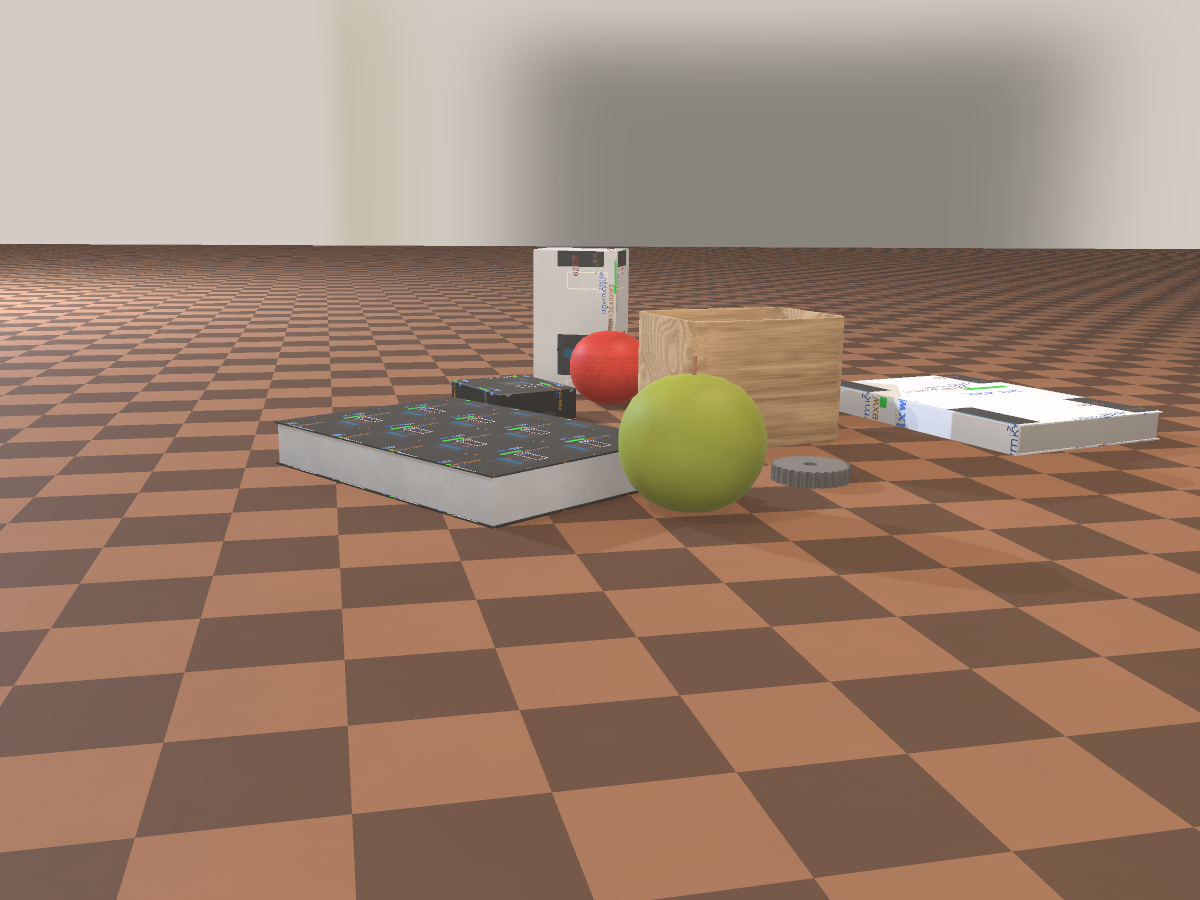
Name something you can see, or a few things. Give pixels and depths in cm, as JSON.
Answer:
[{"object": "book", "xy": [461, 458], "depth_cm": 61.3}]

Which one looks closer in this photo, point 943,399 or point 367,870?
point 367,870

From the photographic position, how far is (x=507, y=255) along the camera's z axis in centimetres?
415.1

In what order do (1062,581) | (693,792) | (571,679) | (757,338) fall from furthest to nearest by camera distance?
1. (757,338)
2. (1062,581)
3. (571,679)
4. (693,792)

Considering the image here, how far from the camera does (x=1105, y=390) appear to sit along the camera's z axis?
3.500ft

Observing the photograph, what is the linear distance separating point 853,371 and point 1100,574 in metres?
0.676

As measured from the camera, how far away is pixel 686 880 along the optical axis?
0.276m

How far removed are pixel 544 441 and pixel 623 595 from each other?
7.76 inches

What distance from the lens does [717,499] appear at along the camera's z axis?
1.936 feet

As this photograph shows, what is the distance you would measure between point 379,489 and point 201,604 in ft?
0.627

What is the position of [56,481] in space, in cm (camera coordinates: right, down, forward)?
(-32.1, 1.9, 66.7)

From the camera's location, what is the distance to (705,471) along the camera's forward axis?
577mm

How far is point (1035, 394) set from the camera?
90.0 cm

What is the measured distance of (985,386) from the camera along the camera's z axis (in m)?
0.940

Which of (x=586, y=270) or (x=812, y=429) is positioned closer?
(x=812, y=429)

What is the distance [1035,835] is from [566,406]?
1.933 feet

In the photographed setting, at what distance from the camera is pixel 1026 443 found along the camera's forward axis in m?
0.774

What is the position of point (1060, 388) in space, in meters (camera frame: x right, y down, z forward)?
(0.439, -0.059, 1.076)
